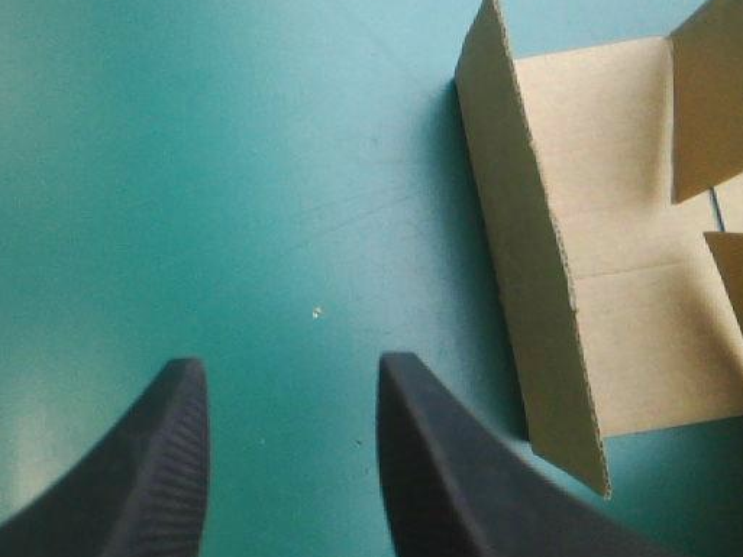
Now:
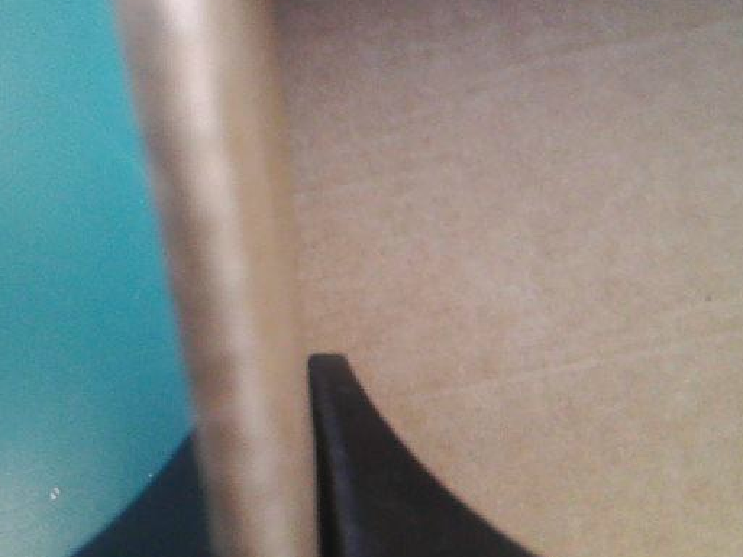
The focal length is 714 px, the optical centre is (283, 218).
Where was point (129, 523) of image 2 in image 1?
on the gripper
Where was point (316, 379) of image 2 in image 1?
on the gripper
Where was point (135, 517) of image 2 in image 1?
on the gripper
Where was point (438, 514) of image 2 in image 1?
on the gripper
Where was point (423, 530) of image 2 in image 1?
on the gripper
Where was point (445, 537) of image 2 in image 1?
on the gripper
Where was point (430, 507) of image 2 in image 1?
on the gripper
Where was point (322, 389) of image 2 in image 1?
on the gripper
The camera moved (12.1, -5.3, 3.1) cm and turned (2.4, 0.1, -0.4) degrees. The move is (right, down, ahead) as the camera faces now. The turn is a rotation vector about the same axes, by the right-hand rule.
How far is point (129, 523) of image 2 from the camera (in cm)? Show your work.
Match in image 1: it moves with the camera, so can't triangulate
Depth: about 7.2 cm
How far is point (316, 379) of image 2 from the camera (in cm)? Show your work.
Match in image 1: it moves with the camera, so can't triangulate
Depth: about 10.5 cm
